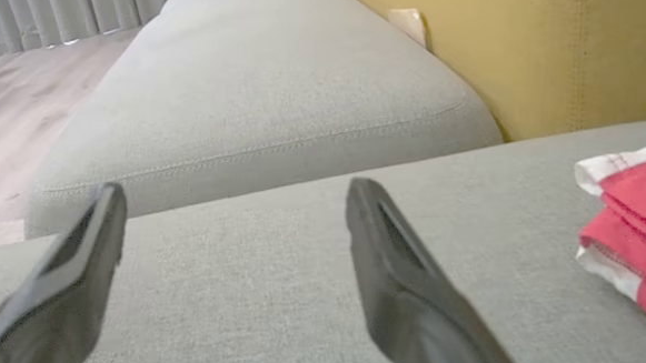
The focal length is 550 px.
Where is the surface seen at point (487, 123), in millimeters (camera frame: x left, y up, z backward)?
(-176, 64, -634)

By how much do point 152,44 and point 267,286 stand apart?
84.4cm

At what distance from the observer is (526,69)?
0.59 metres

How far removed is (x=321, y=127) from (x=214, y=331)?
359 millimetres

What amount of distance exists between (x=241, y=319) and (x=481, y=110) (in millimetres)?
447

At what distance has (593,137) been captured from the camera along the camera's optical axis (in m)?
0.45

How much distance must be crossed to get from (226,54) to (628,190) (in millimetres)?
661

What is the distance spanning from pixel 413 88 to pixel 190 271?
0.41m

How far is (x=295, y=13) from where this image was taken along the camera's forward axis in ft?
3.35

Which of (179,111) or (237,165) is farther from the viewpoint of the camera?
(179,111)

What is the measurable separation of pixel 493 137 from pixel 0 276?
0.51m

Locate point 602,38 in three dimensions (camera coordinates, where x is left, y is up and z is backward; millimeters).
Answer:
(-243, 127, -522)

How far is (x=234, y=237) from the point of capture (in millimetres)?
356

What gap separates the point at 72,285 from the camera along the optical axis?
7.8 cm

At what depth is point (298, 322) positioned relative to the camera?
0.27 m

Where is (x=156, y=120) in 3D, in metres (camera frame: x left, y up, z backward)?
(0.203, 0.074, -0.646)

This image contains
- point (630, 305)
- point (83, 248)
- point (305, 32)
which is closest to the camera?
point (83, 248)

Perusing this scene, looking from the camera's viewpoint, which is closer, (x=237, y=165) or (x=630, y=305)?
(x=630, y=305)

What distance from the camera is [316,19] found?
0.97m

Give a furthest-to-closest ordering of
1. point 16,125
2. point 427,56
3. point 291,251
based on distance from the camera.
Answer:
point 16,125
point 427,56
point 291,251

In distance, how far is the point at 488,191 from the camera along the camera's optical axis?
369mm

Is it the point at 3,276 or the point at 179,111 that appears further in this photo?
the point at 179,111

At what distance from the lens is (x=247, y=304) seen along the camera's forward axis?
0.29 metres
